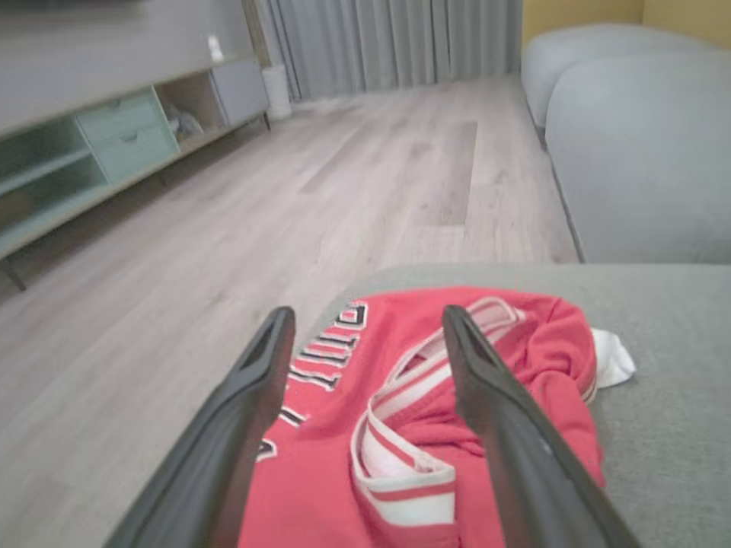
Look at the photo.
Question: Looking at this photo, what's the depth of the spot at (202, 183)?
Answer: 203.3 centimetres

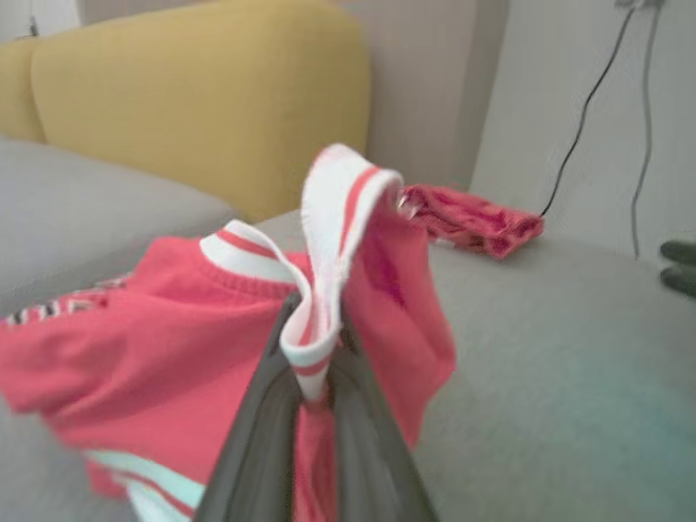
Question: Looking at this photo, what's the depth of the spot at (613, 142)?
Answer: 85.3 centimetres

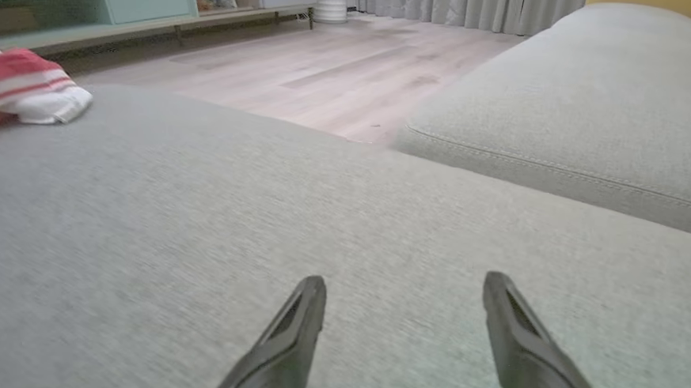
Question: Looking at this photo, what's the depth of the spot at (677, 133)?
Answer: 39.6 centimetres

